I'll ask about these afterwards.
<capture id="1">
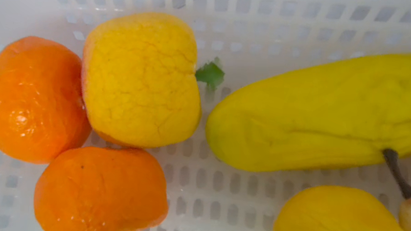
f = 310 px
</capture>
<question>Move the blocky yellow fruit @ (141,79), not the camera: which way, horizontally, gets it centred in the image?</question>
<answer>Right</answer>
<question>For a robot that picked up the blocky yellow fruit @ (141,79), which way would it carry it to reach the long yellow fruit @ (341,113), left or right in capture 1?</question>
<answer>Right</answer>
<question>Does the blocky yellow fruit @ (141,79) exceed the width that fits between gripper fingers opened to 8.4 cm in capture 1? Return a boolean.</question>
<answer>False</answer>
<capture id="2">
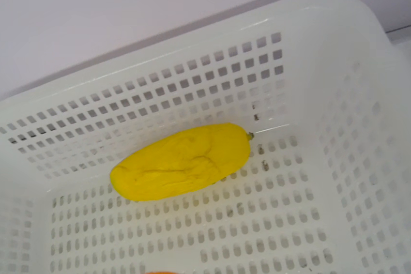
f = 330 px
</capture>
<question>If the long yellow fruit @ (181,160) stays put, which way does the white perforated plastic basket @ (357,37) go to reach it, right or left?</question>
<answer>Left</answer>
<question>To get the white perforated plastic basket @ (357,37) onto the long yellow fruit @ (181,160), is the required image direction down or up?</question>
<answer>Down</answer>
